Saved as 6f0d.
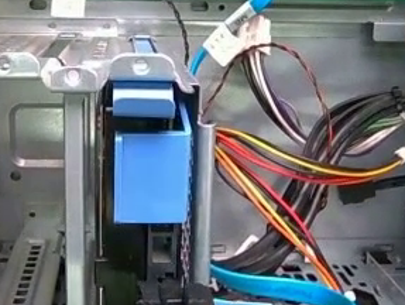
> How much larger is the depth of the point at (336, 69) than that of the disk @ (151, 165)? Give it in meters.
0.159 meters
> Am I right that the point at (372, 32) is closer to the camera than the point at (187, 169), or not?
no
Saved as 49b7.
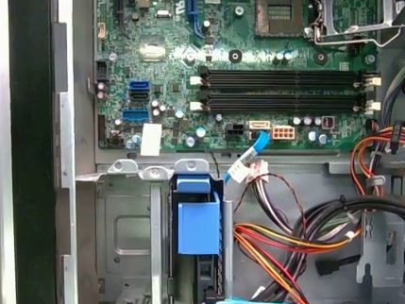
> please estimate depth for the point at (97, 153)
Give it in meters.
0.324 meters
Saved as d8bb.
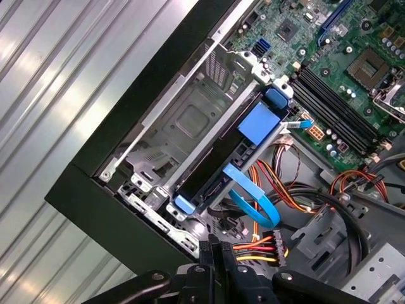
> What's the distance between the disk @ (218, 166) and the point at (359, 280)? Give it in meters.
0.139 meters
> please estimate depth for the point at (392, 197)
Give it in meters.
0.339 meters
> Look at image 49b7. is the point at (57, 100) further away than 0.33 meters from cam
no
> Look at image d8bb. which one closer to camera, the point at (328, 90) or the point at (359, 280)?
the point at (359, 280)
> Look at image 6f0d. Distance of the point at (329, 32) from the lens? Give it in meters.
0.302 meters
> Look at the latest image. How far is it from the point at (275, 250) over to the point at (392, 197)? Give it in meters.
0.264 meters
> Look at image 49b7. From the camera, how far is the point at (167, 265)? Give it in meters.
0.189 meters
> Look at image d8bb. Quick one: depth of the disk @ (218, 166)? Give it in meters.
0.193 meters
